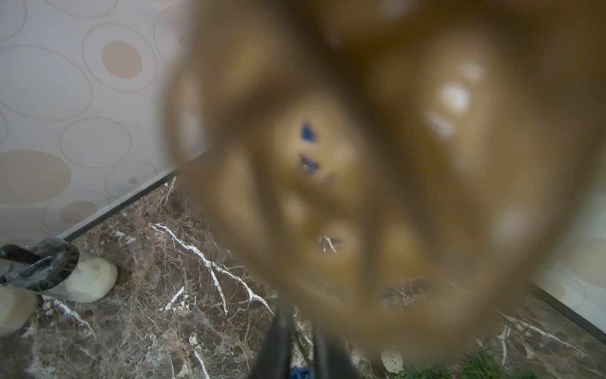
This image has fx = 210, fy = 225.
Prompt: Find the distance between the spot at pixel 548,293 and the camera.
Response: 41.8 cm

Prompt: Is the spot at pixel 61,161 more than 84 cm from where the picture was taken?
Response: no

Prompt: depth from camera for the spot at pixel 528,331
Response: 36.7 cm

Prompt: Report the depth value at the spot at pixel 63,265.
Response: 28.6 cm

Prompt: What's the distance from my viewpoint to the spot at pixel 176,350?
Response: 32.5 cm

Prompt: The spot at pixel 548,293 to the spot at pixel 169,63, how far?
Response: 86.7 cm

